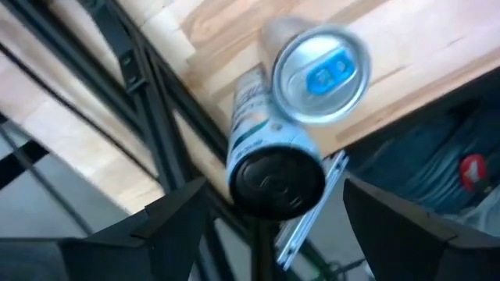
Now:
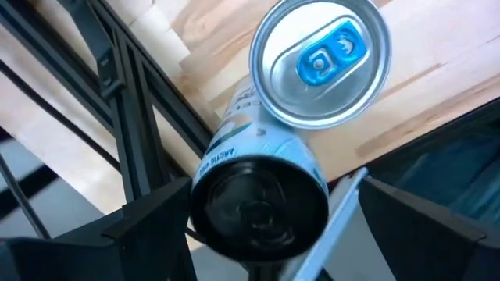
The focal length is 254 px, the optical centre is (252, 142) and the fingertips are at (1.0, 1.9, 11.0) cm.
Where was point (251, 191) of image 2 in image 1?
[274, 170]
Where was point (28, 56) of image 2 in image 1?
[39, 48]
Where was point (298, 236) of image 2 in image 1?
[304, 200]
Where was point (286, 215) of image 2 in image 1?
[297, 186]
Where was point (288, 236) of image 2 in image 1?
[298, 200]
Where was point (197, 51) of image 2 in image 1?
[202, 50]
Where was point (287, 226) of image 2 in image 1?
[298, 193]
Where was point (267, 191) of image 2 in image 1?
[285, 170]
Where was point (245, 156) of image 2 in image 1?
[270, 146]
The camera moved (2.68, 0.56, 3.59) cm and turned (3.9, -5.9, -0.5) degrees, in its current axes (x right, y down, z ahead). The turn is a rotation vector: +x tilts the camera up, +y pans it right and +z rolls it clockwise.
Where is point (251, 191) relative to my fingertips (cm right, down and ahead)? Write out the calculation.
Same point in image 1: (274, 170)
Lens distortion: small
Corrected for the turn = (274, 170) rotated by (-3.9, 5.9, 0.5) degrees = (301, 189)
Shift in x = 301 − 251 = 50 px
Pixels from centre = 301 − 252 = 49 px
Depth = (focal length × move right − pixels from centre × move ahead) / shift = (254 × 2.68 − 49 × 3.59) / 50 = (680.72 − 175.91) / 50 = 504.81 / 50 = 10.1 cm
Right of the camera = (x − centre x) × depth / focal length = (251 − 252) × 10.1 / 254 = 0.0 cm
Down from the camera = (y − centre y) × depth / focal length = (191 − 142) × 10.1 / 254 = 1.9 cm
From the fingertips = (right, down, depth) − fingertips = (0.0, 1.9, 10.1) − (1.0, 1.9, 11.0) = (-1.0, 0.0, -0.9) cm
Would the fingertips close on that exact spot? yes
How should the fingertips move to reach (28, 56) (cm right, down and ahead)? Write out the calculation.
Same point in image 1: (39, 48)
Lens distortion: small
Corrected for the turn = (39, 48) rotated by (-3.9, 5.9, 0.5) degrees = (85, 72)
Shift in x = 85 − 28 = 57 px
Pixels from centre = 85 − 252 = -167 px
Depth = (focal length × move right − pixels from centre × move ahead) / shift = (254 × 2.68 − (-167) × 3.59) / 57 = (680.72 − (-599.53)) / 57 = 1280.25 / 57 = 22.5 cm
Right of the camera ≈ -20.1 cm
Down from the camera ≈ -7.8 cm
From the fingertips = (right, down, depth) − fingertips = (-20.1, -7.8, 22.5) − (1.0, 1.9, 11.0) = (-21.1, -9.7, 11.5) cm
Would the fingertips close on that exact spot? no
